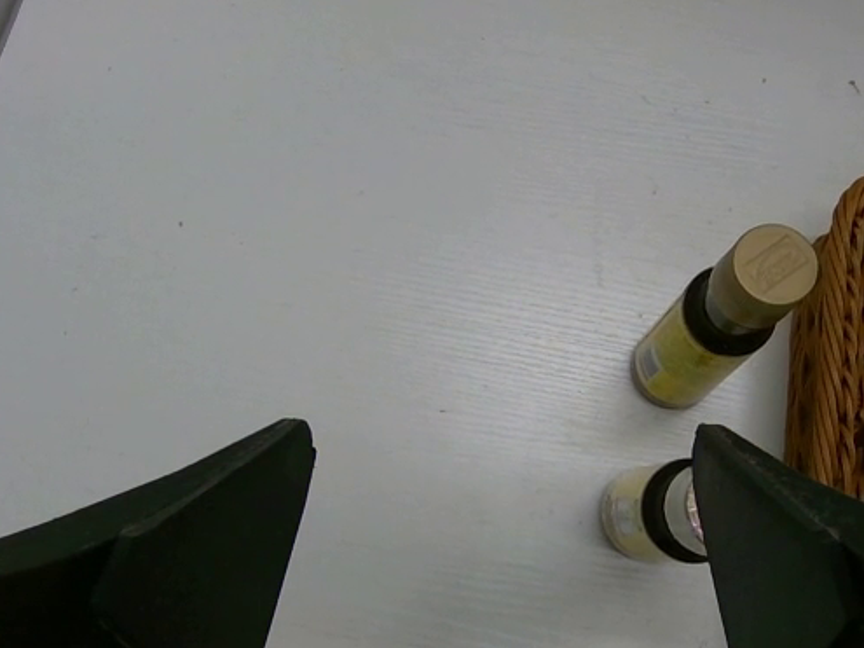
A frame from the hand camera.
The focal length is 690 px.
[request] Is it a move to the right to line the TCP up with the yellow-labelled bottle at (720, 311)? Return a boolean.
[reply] True
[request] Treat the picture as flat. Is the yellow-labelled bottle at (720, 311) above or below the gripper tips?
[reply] Above
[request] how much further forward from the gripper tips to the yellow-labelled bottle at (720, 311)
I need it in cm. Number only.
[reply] 8.3
